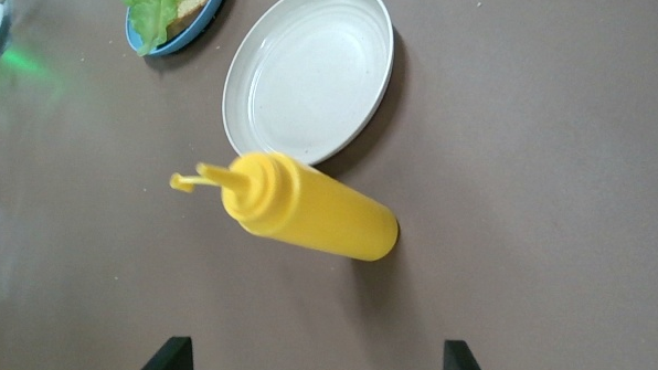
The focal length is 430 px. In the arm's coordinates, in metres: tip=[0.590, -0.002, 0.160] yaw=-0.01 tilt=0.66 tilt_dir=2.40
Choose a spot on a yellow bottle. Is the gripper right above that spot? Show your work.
Yellow bottle: at (315, 212)
Going straight down, the gripper lands at: (450, 338)
Offset right in the image ≈ -0.037 m
Offset up in the image ≈ 0.071 m
Image right, in the arm's axes = (cos(yaw), sin(yaw)) = (cos(-0.01), sin(-0.01)) = (1.000, -0.010)
Image up, in the arm's axes = (-sin(yaw), cos(yaw)) = (0.010, 1.000)
Move = offset right × image right + offset up × image up = -0.037 × (1.000, -0.010) + 0.071 × (0.010, 1.000) = (-0.036, 0.071) m
New position = tip + move = (0.590, -0.002) + (-0.036, 0.071) = (0.554, 0.069) m
Distance to move = √((-0.036)² + 0.071²) = 0.080 m
Lined up (within 0.02 m)? 0.080 ≥ 0.02, so no
